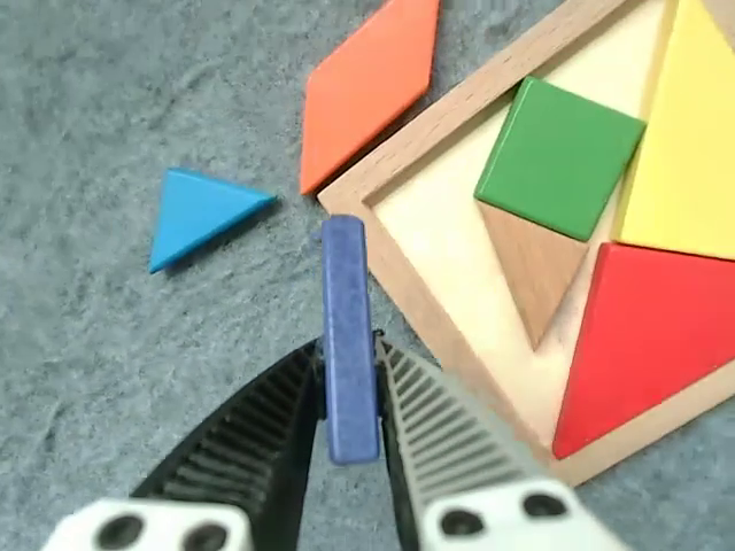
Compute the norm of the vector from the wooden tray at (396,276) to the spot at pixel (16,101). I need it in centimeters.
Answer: 13.8
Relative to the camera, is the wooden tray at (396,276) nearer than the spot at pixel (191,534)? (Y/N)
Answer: N
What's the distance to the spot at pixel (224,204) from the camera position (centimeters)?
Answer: 16.0
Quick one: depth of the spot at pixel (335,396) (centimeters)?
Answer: 10.4
